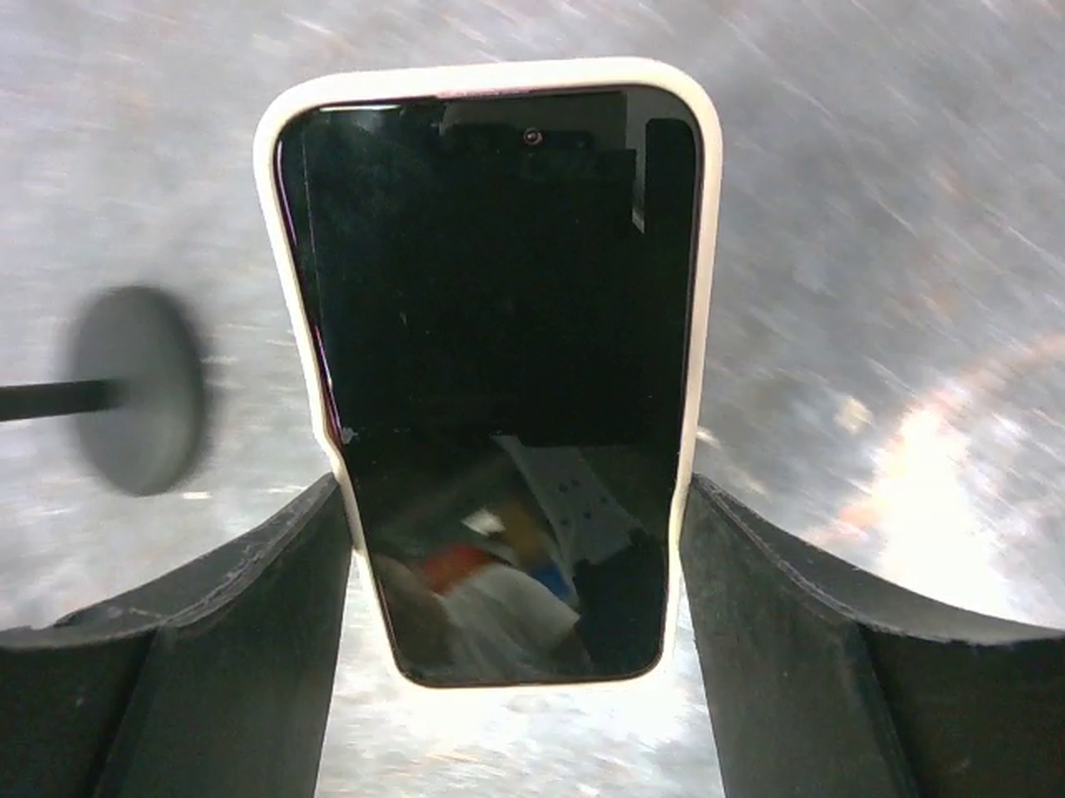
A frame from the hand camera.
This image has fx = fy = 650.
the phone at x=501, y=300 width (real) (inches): 2.9
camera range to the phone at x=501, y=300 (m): 0.114
